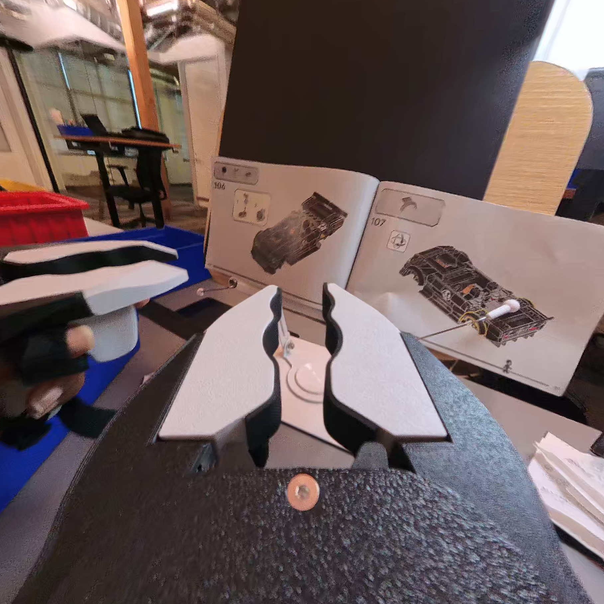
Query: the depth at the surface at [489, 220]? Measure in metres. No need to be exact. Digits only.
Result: 0.21
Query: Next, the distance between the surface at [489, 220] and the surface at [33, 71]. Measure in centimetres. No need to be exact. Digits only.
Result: 804
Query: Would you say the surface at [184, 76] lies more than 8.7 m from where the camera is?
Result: No.
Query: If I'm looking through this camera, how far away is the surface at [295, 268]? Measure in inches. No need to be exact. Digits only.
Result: 10
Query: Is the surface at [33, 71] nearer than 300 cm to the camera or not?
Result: No.
